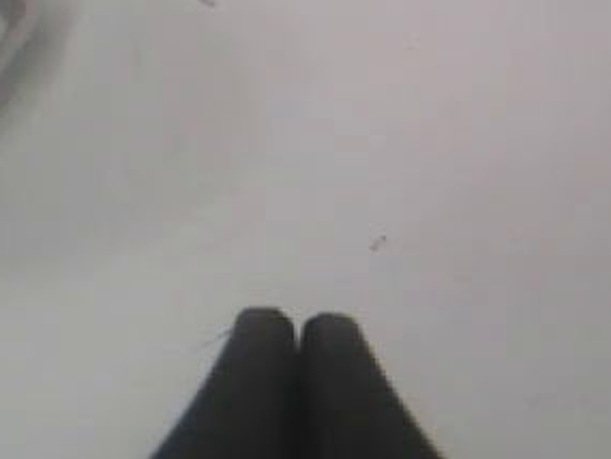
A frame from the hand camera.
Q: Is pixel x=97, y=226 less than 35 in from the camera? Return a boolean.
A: true
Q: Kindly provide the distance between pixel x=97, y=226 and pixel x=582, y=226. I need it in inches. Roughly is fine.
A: 6 in
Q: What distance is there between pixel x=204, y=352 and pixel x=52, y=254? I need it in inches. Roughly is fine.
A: That's roughly 3 in.
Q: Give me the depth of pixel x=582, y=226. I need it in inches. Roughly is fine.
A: About 14 in from the camera.
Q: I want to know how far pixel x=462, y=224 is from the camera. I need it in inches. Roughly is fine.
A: I'd estimate 14 in.
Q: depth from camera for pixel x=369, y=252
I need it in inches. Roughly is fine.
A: Roughly 14 in.
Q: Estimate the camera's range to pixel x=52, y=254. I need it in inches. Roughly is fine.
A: Around 14 in.
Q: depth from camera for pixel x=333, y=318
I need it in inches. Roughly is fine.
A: About 12 in.
